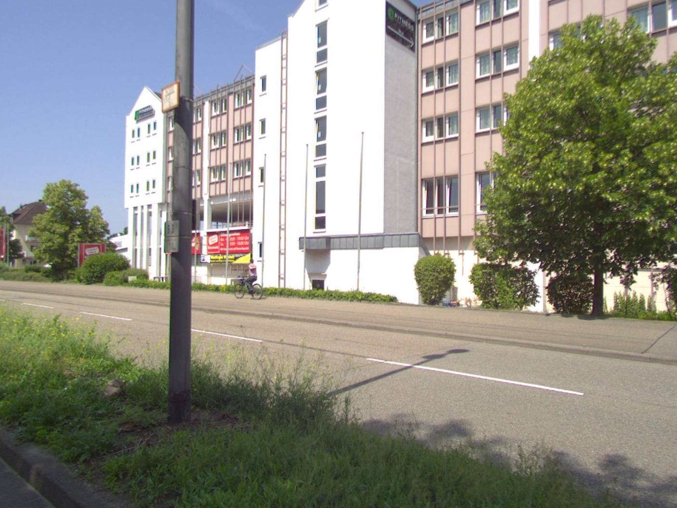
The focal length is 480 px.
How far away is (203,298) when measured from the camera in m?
22.8

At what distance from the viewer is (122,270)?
36.9 m

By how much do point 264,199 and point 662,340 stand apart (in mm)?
25919

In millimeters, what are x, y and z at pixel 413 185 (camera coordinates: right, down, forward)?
(4469, -3923, 28420)

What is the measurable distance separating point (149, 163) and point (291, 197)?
81.2 ft

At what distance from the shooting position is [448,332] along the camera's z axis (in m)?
11.5

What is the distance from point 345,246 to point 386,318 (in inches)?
543

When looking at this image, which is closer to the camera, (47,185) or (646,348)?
(646,348)

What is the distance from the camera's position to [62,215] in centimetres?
4245

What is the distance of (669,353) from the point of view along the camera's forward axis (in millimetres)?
8856

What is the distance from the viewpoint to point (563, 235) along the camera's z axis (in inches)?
558

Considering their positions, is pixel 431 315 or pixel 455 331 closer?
pixel 455 331

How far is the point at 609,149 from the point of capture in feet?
42.5

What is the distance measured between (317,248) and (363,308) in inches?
435

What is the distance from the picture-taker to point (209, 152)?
42469 mm

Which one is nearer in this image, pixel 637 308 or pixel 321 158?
pixel 637 308

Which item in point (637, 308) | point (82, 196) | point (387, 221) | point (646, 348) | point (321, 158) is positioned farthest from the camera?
point (82, 196)

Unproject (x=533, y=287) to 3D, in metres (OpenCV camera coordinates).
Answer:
(6.32, 1.06, 15.63)

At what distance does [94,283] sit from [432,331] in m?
32.1

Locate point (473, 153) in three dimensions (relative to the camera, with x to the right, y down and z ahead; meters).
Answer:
(7.34, -5.37, 26.21)

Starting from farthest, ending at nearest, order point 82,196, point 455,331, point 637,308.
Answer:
1. point 82,196
2. point 637,308
3. point 455,331

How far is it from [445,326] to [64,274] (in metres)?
38.7

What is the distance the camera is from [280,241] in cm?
3131
